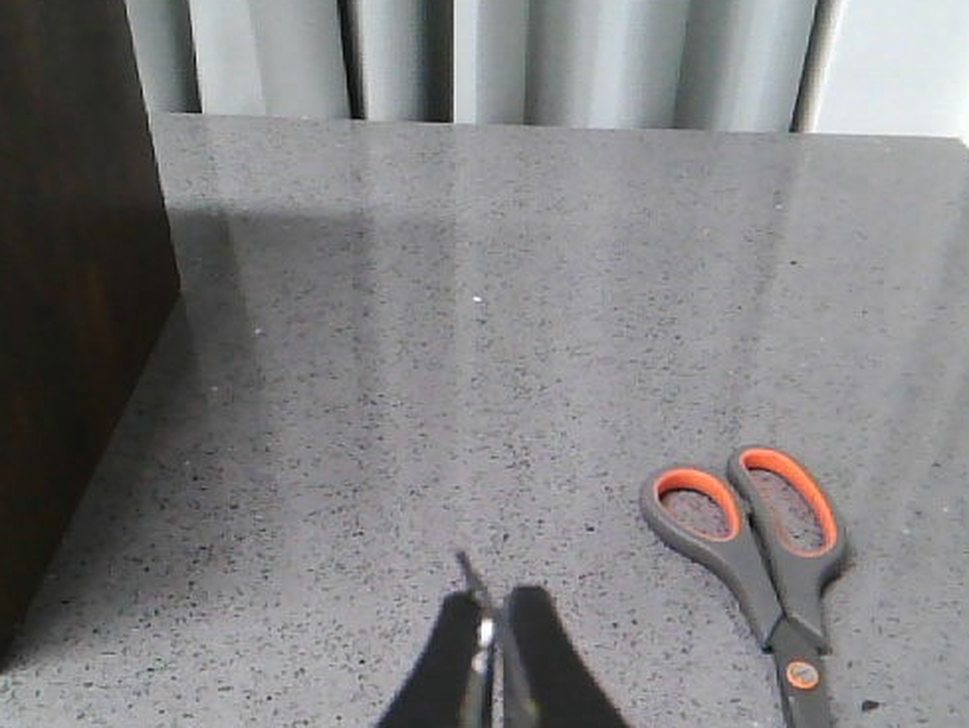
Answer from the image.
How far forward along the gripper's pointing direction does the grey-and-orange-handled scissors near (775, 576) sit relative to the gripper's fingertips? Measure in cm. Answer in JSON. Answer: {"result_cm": 22.1}
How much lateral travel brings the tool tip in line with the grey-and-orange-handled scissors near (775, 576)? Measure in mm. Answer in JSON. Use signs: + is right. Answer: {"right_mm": 109}
